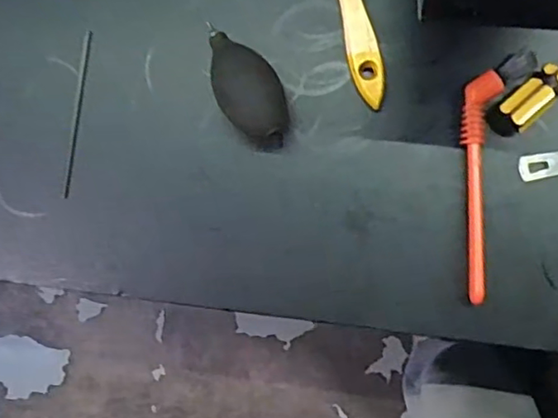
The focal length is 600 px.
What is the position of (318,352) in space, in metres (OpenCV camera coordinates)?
(0.088, 0.318, 1.323)

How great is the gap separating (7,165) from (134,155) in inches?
3.60

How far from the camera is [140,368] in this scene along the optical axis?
4.624 feet

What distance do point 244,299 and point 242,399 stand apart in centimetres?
105.1

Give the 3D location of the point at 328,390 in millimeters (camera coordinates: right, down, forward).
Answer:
(111, 406, 1337)

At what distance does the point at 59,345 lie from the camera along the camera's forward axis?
1472mm

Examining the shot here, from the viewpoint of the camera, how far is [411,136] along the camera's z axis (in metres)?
0.40

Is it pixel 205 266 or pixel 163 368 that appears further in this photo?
pixel 163 368

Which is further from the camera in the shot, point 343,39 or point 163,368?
point 163,368

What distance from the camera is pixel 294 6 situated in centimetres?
40.3

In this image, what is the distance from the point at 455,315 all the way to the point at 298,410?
1.05m

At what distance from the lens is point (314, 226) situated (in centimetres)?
40.2

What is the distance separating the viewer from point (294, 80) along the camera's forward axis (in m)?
0.40

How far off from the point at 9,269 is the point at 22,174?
72 mm

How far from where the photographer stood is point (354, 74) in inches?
15.27

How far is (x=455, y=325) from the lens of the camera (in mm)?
388

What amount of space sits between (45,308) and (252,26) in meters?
1.17

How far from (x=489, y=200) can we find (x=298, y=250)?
129 mm

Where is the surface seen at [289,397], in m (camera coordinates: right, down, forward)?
(0.024, 0.432, 1.362)

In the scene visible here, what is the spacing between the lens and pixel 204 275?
41.0cm
